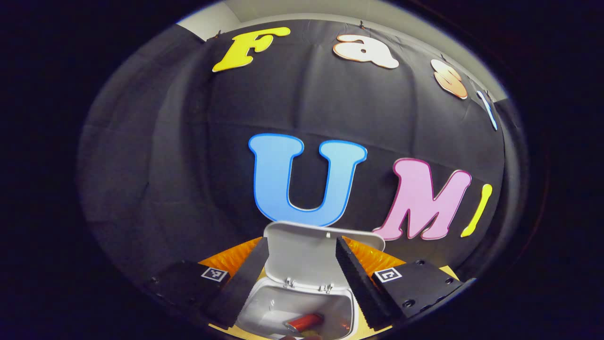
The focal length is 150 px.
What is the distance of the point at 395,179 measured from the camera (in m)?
0.379

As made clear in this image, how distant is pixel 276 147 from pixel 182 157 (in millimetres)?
398

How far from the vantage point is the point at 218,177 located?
0.478 metres

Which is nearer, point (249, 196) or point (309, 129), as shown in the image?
point (309, 129)

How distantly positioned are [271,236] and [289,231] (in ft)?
0.105

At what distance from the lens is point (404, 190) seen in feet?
1.224

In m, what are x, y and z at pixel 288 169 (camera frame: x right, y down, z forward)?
(-0.037, -0.017, 0.427)

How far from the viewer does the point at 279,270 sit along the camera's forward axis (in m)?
0.232

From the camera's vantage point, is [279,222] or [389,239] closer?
[279,222]

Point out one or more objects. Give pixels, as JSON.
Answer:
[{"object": "bin", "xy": [264, 306]}, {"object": "red pop can", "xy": [305, 321]}]

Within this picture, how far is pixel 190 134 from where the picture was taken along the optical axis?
1.487 ft

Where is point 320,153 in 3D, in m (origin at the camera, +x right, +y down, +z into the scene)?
(0.051, -0.064, 0.405)

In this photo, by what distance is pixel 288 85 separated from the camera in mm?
394

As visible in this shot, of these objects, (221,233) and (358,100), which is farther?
(221,233)

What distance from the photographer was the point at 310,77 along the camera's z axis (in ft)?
1.245

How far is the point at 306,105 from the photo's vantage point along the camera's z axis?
394mm

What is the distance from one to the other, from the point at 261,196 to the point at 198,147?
0.328 metres

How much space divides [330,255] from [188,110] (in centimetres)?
70.4
